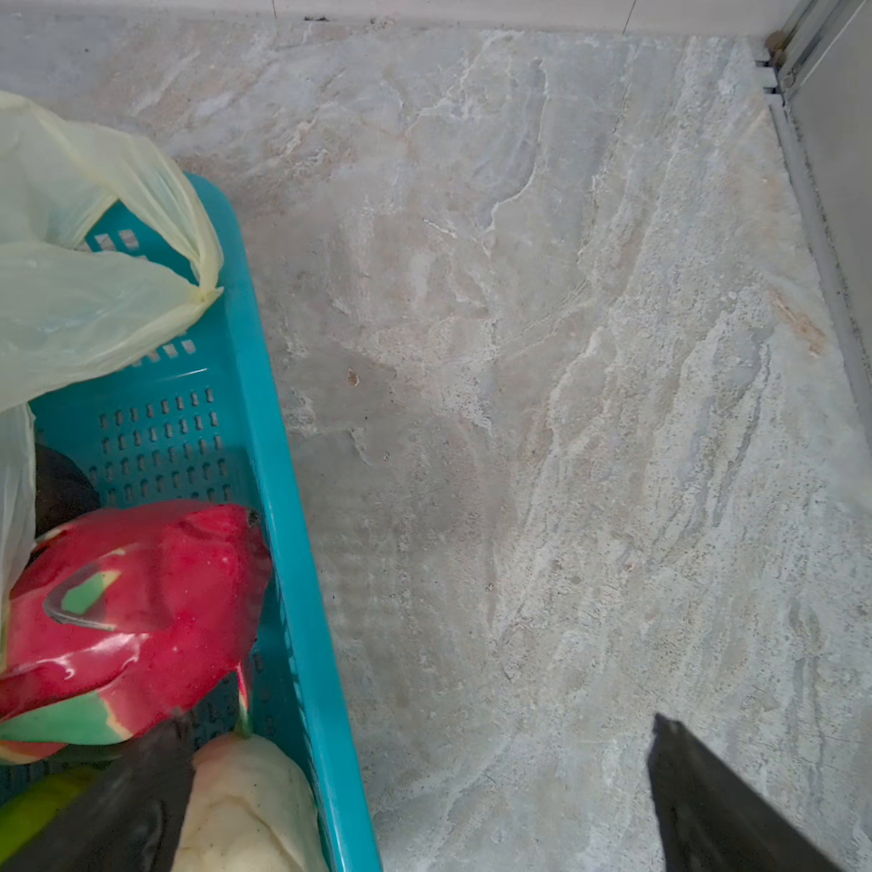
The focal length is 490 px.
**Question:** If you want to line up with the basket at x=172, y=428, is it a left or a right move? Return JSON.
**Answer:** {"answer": "left"}

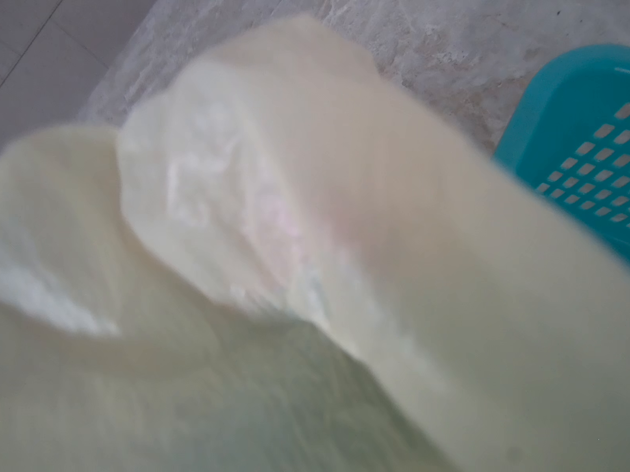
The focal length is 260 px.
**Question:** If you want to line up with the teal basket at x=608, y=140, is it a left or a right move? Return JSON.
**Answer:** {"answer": "right"}

